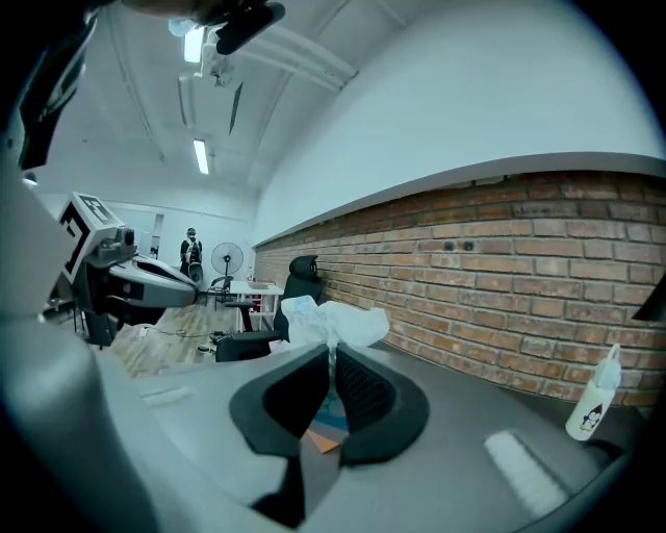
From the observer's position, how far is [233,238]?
364.4 cm

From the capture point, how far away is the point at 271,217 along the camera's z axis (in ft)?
7.427

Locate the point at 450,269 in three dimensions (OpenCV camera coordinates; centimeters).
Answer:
(43.7, 0.9, 50.8)

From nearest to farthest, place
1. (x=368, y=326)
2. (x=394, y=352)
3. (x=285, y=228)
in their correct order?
(x=368, y=326) → (x=394, y=352) → (x=285, y=228)

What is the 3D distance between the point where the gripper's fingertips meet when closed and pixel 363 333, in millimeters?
30

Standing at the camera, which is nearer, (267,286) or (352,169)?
(352,169)

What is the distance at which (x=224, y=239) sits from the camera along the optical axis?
3525 millimetres

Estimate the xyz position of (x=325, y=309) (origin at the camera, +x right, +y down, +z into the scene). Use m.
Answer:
(-0.006, 0.033, 0.119)

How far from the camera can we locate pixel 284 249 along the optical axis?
199.9 centimetres

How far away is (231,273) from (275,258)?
6.535 ft

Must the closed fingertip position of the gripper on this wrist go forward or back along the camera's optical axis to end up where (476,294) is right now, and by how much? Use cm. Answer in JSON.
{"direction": "forward", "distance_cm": 31.8}

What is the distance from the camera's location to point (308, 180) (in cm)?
128.5

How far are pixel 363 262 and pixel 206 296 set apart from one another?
3872mm

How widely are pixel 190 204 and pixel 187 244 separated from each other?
132.1 centimetres

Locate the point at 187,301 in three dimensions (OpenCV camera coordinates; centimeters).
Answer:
(-16.1, 3.9, 13.6)

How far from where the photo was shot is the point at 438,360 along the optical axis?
1.596 feet

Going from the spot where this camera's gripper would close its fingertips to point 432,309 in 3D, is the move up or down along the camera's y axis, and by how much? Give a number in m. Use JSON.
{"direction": "down", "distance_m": 0.115}

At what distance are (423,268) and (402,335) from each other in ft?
1.012

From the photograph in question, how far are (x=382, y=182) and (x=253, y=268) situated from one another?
13.099 ft

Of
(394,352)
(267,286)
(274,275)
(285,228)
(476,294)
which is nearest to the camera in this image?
(476,294)

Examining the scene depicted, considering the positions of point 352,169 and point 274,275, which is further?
point 274,275

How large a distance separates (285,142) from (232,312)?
3.285m

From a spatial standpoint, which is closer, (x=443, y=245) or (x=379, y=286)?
(x=443, y=245)

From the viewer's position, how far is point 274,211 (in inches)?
85.40

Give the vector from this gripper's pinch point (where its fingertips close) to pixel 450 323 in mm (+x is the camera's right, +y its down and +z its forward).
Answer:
(438, 155, 376)

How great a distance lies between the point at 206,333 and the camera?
172.3cm

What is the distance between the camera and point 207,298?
306.7 cm
